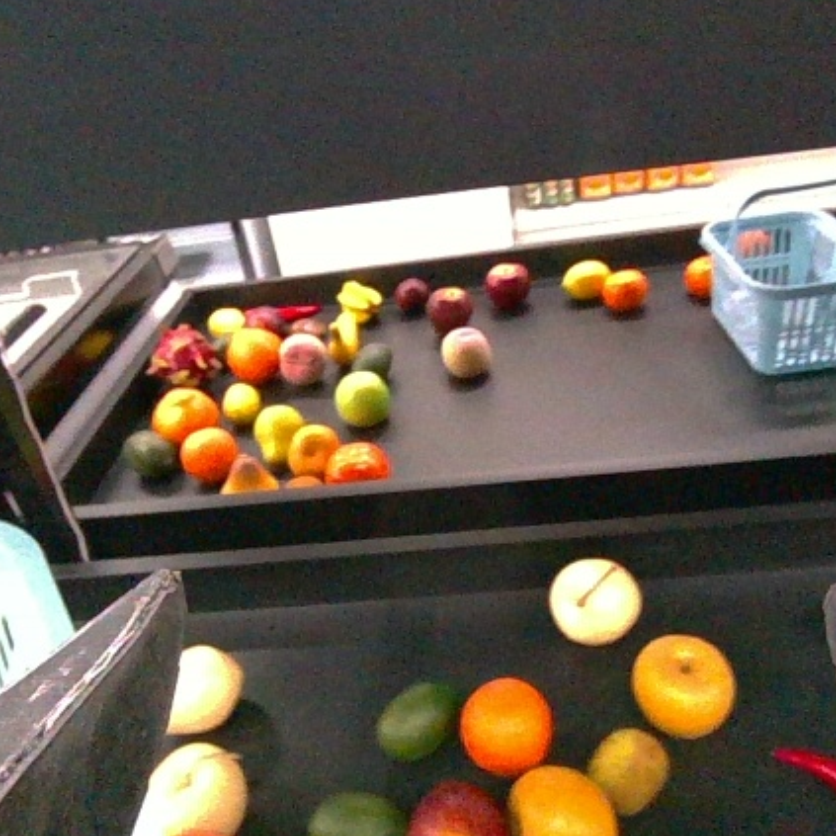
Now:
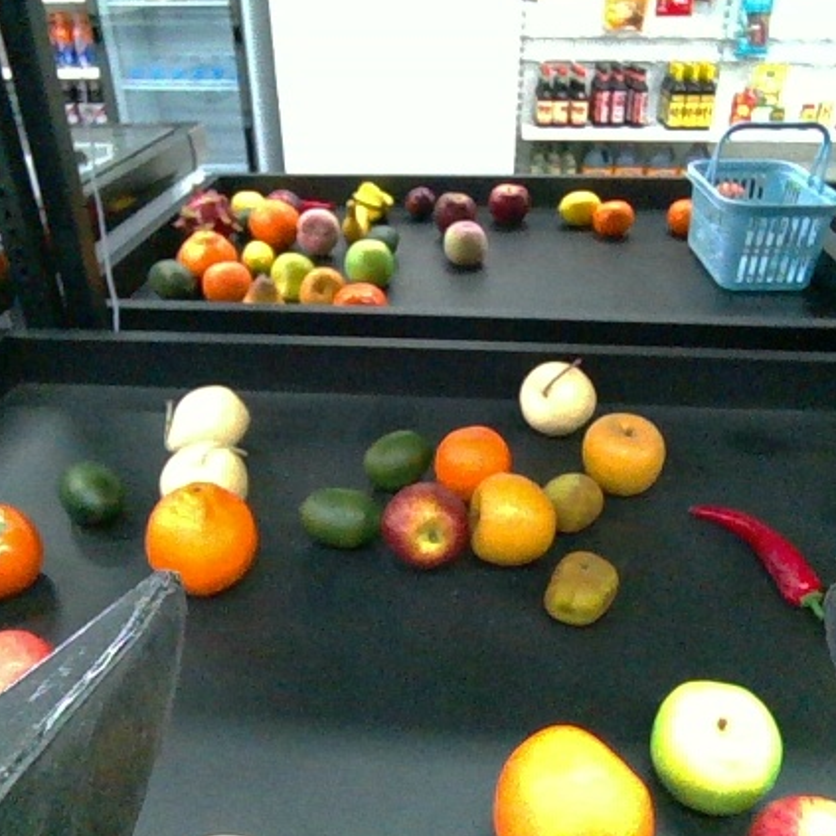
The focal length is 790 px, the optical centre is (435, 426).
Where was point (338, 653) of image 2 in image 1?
out of view
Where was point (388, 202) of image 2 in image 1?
[376, 302]
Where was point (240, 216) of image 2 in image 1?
[218, 346]
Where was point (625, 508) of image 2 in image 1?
[695, 754]
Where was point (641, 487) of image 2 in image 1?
[710, 728]
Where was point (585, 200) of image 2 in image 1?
[592, 273]
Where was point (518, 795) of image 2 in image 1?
out of view
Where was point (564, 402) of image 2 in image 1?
[605, 616]
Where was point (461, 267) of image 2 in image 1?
[465, 381]
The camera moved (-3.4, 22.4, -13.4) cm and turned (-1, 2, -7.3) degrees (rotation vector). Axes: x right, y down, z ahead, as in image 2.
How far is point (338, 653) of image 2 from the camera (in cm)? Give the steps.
Same point in image 1: out of view, so can't triangulate
Estimated depth: about 66.3 cm
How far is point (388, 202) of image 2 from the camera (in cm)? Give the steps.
Same point in image 1: (376, 302)
Lens distortion: small
Without the rotation = (376, 302) rotated by (1, -2, 7.3) degrees = (365, 279)
Shift in y = 279 - 202 = 77 px
Pixels from centre = 279 - 426 = -147 px
Depth = (focal length * move down - pixels from centre * move ahead) / shift = (790 * 22.4 - (-147) * (-13.4)) / 77 = (17696 - 1969.8) / 77 = 15726.2 / 77 = 204.2 cm
